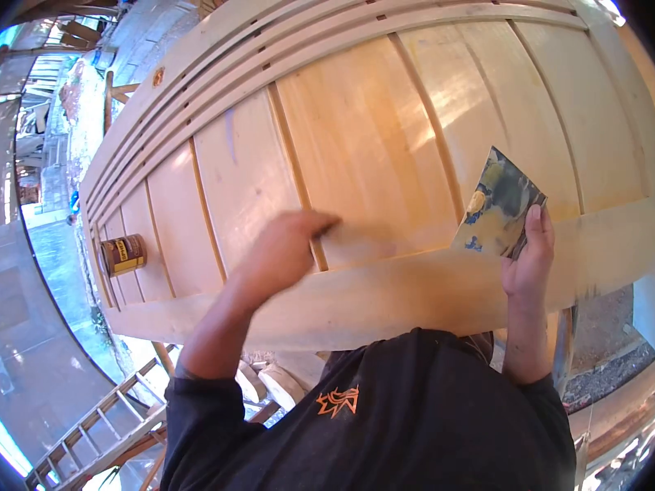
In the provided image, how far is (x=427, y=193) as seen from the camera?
0.315 m

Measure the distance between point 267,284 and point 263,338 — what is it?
0.254m

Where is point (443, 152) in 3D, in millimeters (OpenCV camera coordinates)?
(156, -126, 298)

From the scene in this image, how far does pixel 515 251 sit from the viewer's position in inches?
9.43

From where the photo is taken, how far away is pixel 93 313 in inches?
132.07

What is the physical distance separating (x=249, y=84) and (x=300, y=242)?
12.87 inches

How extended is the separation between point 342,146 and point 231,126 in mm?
221

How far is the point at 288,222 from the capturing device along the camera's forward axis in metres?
0.263

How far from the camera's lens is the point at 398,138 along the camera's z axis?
1.028 feet

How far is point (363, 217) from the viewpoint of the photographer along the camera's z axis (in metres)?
0.353

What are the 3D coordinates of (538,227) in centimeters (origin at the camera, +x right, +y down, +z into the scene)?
(23.4, -2.2, 20.5)

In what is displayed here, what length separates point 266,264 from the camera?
238mm

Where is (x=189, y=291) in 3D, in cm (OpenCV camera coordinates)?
(-32.4, 10.6, 52.1)

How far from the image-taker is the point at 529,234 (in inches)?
8.32

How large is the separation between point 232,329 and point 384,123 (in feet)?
1.049

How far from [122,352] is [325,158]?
18.538ft

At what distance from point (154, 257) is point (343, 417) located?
0.625m

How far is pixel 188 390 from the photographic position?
223 mm
